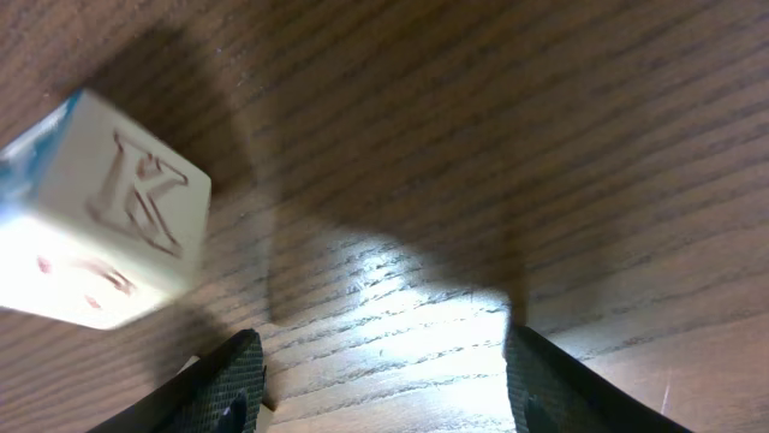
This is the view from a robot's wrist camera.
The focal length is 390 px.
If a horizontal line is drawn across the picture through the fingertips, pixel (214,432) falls below it.
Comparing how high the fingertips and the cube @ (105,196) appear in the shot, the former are lower.
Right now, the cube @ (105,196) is 2.6 inches from the gripper tips.
